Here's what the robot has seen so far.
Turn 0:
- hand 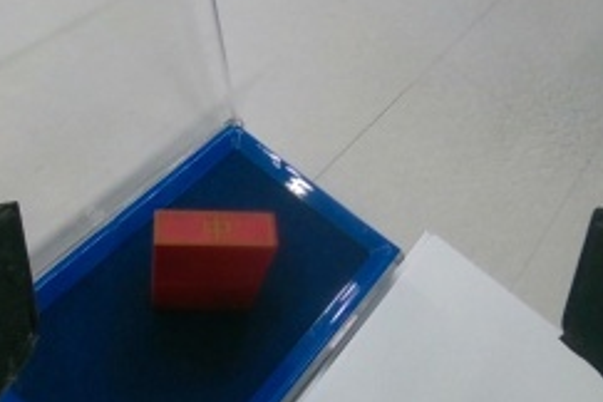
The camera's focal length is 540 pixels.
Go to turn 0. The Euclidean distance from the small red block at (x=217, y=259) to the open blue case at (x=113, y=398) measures 53 mm.
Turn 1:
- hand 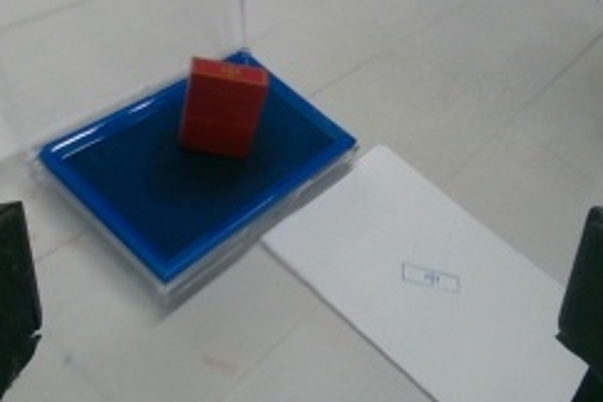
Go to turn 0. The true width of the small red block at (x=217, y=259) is 33 mm.
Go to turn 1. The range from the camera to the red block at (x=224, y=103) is 230 mm.
